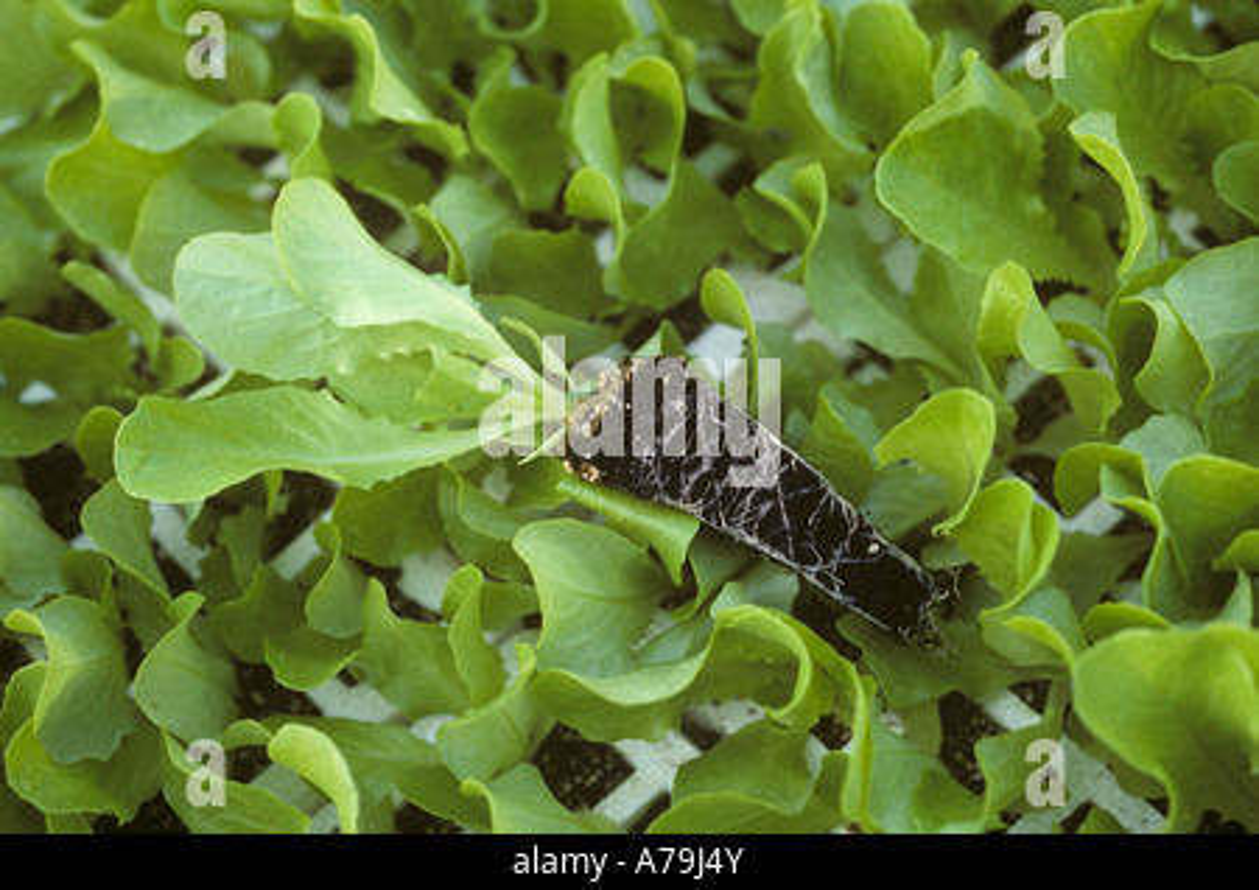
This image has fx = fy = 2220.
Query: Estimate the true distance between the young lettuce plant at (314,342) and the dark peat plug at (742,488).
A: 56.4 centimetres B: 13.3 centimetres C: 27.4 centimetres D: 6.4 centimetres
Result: D
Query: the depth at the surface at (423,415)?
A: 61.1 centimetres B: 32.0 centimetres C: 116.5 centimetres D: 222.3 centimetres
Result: B
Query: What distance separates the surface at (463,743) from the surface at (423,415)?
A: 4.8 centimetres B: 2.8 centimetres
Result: A
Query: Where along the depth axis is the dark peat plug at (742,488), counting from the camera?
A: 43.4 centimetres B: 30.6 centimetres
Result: B
